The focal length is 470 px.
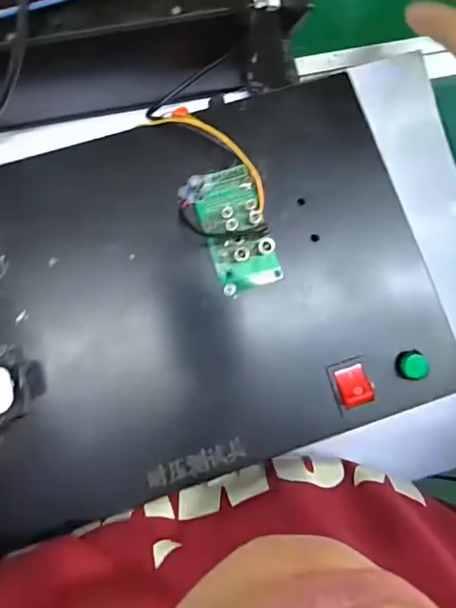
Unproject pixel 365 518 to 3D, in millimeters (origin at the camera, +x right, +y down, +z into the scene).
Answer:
(68, 104, 268)

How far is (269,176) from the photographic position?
31.4 centimetres

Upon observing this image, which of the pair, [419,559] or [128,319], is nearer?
[419,559]

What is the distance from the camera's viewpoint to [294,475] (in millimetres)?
307

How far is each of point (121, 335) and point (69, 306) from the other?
76 millimetres

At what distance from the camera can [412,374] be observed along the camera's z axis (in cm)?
31.4

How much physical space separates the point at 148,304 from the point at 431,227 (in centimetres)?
34.0

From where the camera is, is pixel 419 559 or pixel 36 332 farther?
pixel 36 332

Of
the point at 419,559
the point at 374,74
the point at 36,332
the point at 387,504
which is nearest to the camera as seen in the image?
the point at 419,559

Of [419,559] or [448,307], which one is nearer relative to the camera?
[419,559]

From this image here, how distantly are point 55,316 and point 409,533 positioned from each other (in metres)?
0.426

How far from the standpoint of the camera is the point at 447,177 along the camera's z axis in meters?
0.383

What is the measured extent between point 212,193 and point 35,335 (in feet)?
1.113

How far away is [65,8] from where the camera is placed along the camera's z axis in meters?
0.253

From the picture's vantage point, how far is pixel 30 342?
1.787 ft

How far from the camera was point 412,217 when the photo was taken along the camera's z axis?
39.7cm

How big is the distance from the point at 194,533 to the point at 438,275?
267mm

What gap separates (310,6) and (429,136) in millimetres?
142

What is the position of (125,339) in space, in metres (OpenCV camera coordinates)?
(-0.131, 0.036, 0.603)

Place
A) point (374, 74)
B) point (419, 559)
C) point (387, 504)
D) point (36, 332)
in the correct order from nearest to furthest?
point (419, 559), point (387, 504), point (374, 74), point (36, 332)

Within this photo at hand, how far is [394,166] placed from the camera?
39.2 cm

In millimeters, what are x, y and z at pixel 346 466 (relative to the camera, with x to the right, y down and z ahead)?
(70, 93, 313)

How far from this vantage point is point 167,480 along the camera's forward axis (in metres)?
0.302
